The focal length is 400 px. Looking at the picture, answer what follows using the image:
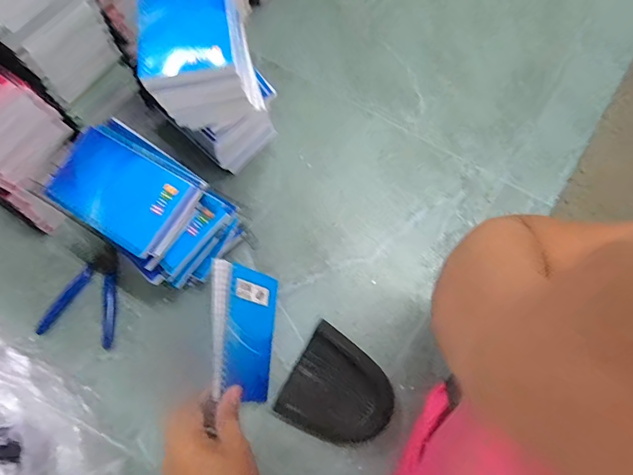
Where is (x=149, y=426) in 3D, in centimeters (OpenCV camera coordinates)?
(-17.3, 19.5, 41.8)

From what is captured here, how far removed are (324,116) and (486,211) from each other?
23.5 cm

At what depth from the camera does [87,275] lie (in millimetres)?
483

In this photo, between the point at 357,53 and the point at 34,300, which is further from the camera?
the point at 357,53

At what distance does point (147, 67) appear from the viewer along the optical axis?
1.142 feet

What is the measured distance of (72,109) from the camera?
43.9 centimetres

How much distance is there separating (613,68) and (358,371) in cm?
52.3

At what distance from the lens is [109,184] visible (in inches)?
15.19

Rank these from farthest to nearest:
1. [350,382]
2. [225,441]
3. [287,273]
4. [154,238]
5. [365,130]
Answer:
[365,130] > [287,273] > [350,382] > [154,238] > [225,441]

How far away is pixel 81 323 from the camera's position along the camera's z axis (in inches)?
18.04

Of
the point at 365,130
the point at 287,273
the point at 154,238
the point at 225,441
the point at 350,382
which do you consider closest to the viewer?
the point at 225,441

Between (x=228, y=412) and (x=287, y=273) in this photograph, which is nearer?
(x=228, y=412)

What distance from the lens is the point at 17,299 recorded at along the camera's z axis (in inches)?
18.40

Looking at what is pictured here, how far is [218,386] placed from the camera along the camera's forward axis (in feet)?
1.18

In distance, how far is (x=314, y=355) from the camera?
420mm

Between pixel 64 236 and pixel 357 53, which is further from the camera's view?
pixel 357 53

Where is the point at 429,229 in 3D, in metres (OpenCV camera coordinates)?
(0.134, -0.010, 0.480)

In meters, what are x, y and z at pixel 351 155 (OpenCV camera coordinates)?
(0.044, -0.103, 0.507)

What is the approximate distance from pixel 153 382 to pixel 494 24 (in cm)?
63.4

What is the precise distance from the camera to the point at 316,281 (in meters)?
0.46

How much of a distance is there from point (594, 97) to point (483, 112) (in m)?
0.15

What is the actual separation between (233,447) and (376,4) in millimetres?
598

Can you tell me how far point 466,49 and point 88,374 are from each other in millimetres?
616
